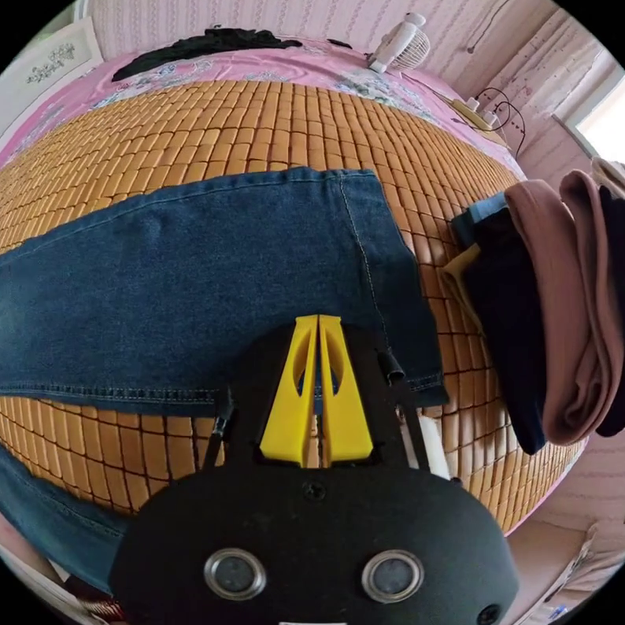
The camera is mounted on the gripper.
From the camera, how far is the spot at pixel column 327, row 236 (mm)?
187 mm
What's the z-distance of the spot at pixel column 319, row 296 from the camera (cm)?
17.0 cm
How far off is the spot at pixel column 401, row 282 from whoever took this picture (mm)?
186 mm
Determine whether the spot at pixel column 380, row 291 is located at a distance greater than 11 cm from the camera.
yep
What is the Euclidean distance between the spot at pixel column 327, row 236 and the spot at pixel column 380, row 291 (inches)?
2.6 in
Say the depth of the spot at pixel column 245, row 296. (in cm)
15.9 cm
